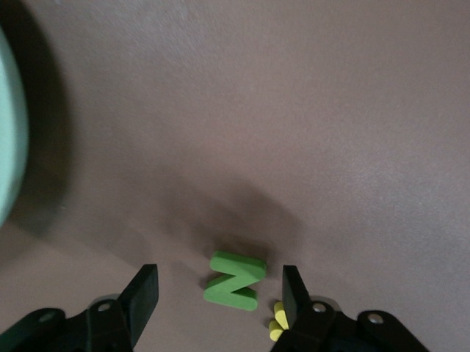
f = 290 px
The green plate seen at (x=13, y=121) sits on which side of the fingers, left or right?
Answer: Left.
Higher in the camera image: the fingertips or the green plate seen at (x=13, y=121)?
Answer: The green plate seen at (x=13, y=121).
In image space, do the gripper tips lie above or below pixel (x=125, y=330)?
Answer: Above.
